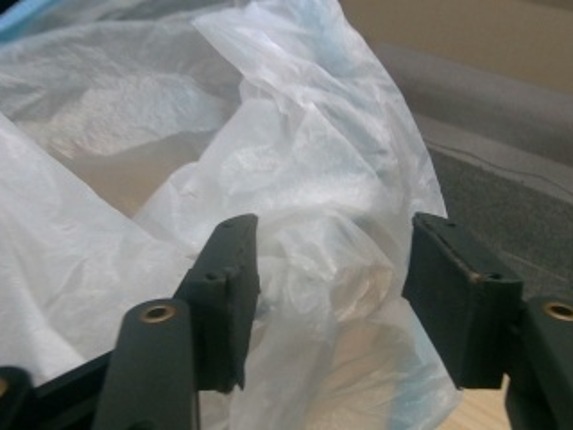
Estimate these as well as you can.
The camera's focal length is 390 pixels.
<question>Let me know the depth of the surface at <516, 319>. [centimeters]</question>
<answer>Roughly 7 centimeters.</answer>
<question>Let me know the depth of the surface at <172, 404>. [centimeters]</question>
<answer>Roughly 5 centimeters.</answer>
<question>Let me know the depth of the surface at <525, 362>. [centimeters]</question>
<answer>Roughly 7 centimeters.</answer>
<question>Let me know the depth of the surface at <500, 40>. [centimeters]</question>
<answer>Roughly 122 centimeters.</answer>
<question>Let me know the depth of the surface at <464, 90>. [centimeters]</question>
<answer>Roughly 182 centimeters.</answer>
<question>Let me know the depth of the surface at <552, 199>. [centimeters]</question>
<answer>Roughly 134 centimeters.</answer>
